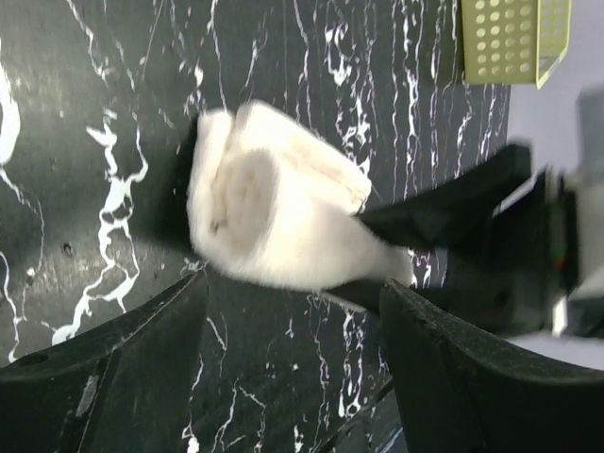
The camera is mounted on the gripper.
The distance between the lens and the spot at pixel <290, 225> is 18.8 centimeters.
In camera coordinates, the spot at pixel <37, 33> has a depth of 15.5 centimeters.
The camera sees the spot at pixel <52, 107> at a depth of 16.2 centimeters.
Relative to the camera, the spot at pixel <271, 327> is deeper than the spot at pixel <584, 279> by 11.8 centimeters.
